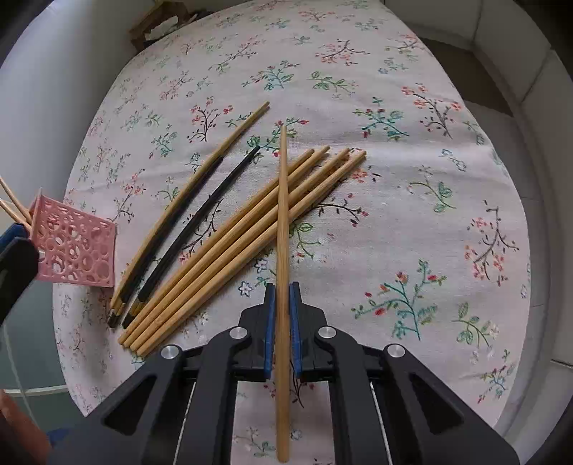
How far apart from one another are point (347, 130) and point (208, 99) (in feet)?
0.472

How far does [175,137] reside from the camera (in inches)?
7.24

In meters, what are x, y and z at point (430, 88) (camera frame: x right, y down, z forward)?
(0.129, -0.130, 0.127)

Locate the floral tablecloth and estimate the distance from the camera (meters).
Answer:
[394,221], 0.120 meters

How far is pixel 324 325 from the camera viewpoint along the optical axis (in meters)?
0.087

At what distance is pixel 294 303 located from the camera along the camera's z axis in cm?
10.2

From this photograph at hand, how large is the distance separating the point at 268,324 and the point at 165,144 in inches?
7.83

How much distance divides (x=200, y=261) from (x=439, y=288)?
0.502ft

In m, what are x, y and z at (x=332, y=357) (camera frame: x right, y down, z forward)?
(0.018, 0.043, 0.069)

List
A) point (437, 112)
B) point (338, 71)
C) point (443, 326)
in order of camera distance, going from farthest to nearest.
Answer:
point (338, 71)
point (437, 112)
point (443, 326)

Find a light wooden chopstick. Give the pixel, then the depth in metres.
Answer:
[283,229], 0.130 metres

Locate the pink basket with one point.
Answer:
[71,246]

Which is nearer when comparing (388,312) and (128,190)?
(388,312)

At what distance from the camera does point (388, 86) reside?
0.138m

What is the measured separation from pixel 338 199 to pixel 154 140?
20.0 centimetres

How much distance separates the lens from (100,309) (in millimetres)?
171

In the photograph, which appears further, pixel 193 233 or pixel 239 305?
pixel 193 233

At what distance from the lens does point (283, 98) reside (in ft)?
0.525

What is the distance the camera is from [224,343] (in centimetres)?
7.1

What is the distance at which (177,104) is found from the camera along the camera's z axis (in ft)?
0.645
